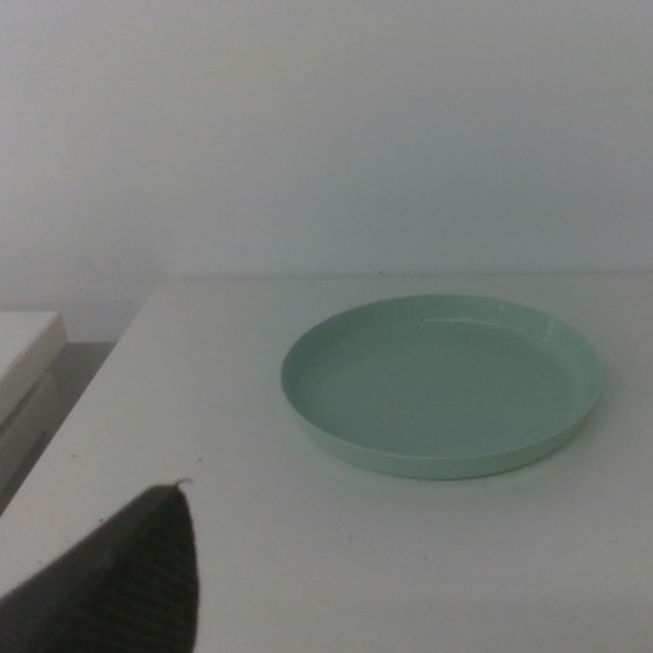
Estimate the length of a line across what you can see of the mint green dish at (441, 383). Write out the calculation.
Actual size ≈ 17.9 cm
Opposite edges: (283, 387), (601, 387)
Size in the image = 601 − 283 = 318 px
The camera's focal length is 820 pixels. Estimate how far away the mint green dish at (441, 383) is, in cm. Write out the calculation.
Distance = focal length × actual size / size in the image = 820 × 17.9 / 318 = 46.2 cm
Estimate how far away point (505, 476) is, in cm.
40.9
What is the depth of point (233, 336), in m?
0.551
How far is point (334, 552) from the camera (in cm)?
36.4
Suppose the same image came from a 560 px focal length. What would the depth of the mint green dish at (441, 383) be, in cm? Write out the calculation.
Distance = focal length × actual size / size in the image = 560 × 17.9 / 318 = 31.5 cm
